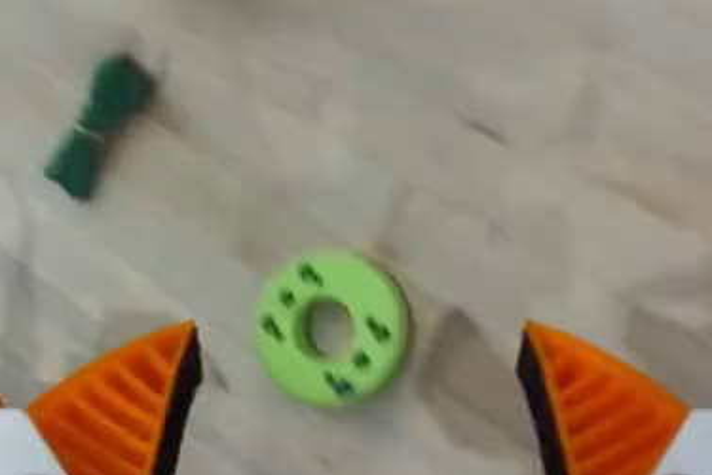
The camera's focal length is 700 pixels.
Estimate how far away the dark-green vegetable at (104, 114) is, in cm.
45.7
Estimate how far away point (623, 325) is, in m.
0.347
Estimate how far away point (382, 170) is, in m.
0.392
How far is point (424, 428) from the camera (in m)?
0.388
